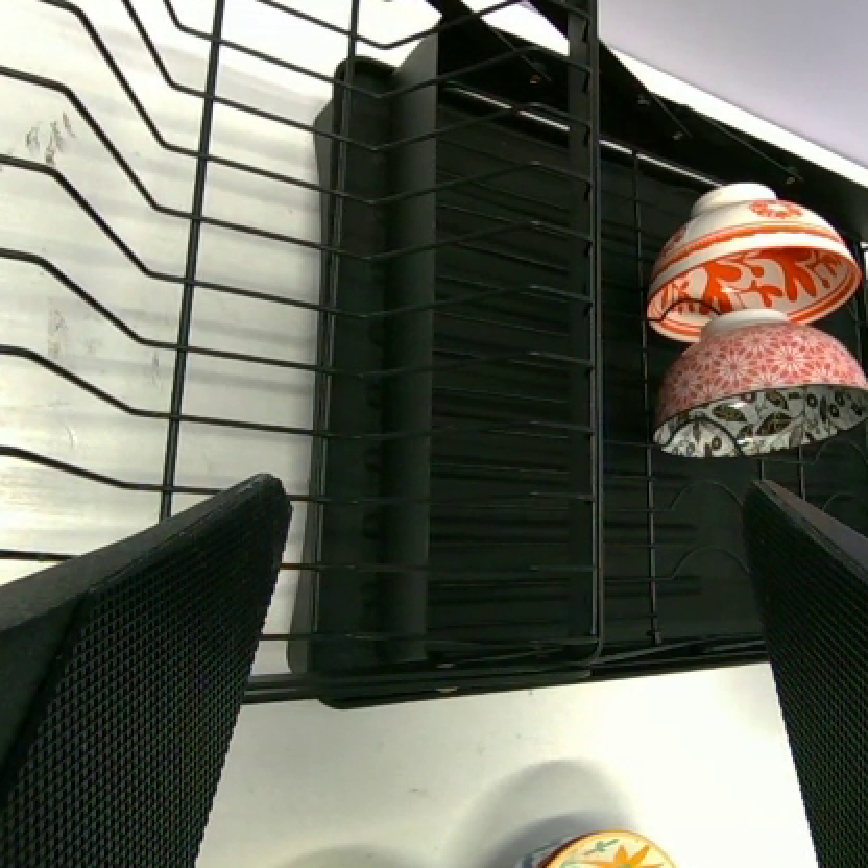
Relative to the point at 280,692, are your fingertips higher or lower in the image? In the image, the fingertips appear higher than the point at 280,692.
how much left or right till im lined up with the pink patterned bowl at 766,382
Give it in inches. Just about 4 in to the right.
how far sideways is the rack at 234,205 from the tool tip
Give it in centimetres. About 15 cm to the left.
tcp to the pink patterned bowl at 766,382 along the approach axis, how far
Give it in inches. The pink patterned bowl at 766,382 is 7 in ahead.
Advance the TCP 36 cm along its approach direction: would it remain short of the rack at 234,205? no
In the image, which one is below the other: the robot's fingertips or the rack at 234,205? The robot's fingertips appear below the rack at 234,205 in the image.
